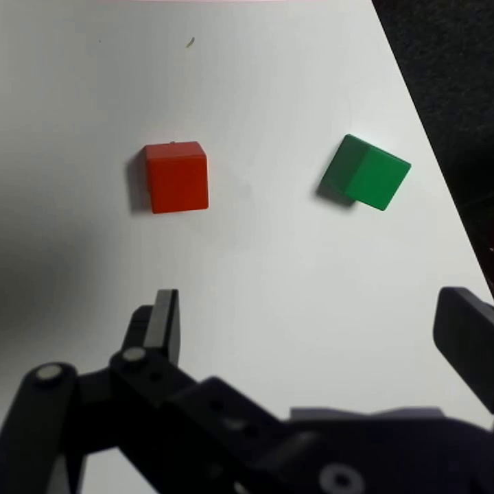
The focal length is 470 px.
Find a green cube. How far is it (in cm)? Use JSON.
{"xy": [365, 173], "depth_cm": 43.0}
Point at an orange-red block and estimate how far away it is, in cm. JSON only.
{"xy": [176, 160], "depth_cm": 39.2}
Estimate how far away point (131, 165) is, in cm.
43.9
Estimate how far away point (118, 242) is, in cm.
46.9
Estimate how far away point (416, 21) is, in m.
1.160
